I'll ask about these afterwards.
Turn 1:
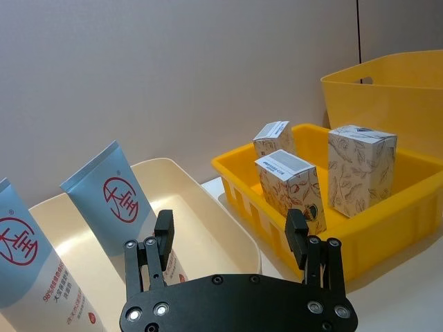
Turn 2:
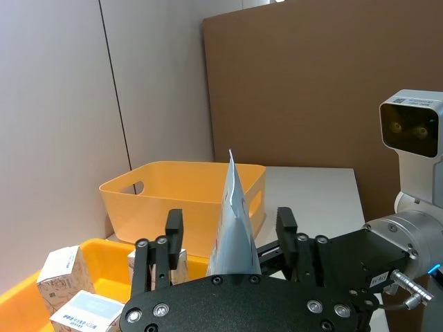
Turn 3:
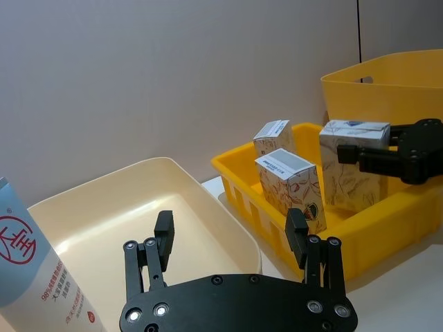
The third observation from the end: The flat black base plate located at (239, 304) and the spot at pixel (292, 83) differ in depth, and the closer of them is the flat black base plate located at (239, 304).
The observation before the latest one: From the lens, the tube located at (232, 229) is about 15 cm away.
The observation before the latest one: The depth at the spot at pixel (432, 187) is 22 cm.
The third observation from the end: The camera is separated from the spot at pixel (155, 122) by 45 cm.
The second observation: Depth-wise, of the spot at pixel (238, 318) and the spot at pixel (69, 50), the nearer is the spot at pixel (238, 318).
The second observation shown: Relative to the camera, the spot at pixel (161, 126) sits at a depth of 75 cm.
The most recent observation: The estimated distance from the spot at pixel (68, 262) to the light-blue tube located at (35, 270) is 22 cm.
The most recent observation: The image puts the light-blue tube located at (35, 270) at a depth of 20 cm.
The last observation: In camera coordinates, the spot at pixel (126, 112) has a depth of 43 cm.
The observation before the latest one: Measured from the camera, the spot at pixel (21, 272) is 41 cm away.
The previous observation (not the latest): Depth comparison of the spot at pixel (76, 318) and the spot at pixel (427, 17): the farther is the spot at pixel (427, 17).
